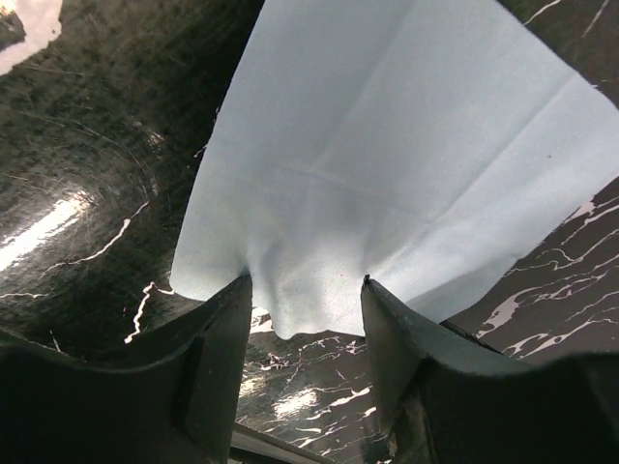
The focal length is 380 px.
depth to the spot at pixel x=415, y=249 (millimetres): 151
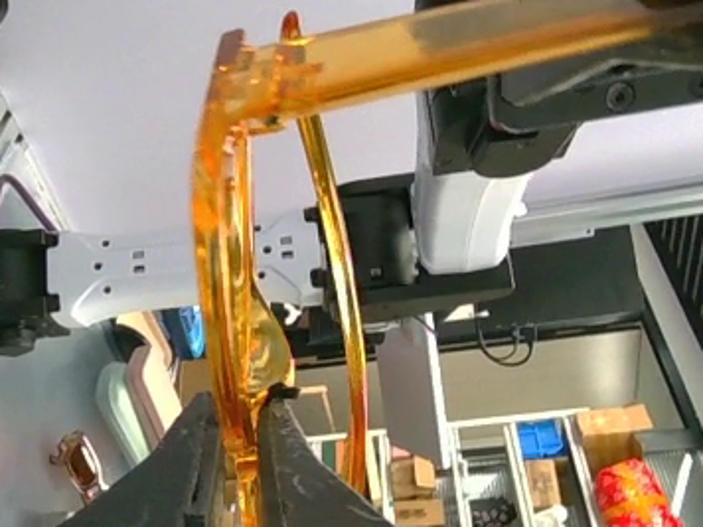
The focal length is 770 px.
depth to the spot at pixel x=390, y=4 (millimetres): 769
